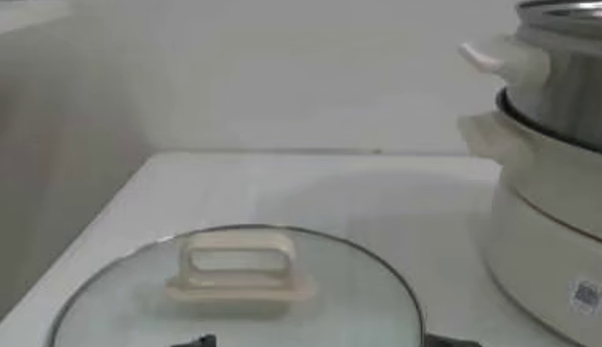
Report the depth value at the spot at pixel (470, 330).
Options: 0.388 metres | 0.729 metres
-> 0.388 metres
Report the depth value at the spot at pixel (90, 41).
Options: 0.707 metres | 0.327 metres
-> 0.707 metres
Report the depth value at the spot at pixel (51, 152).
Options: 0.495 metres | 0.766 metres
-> 0.766 metres
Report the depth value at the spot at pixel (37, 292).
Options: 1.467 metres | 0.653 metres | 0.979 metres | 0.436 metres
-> 0.436 metres
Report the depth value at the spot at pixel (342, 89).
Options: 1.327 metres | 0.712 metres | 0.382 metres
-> 0.712 metres
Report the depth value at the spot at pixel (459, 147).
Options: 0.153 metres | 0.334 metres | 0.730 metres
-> 0.730 metres
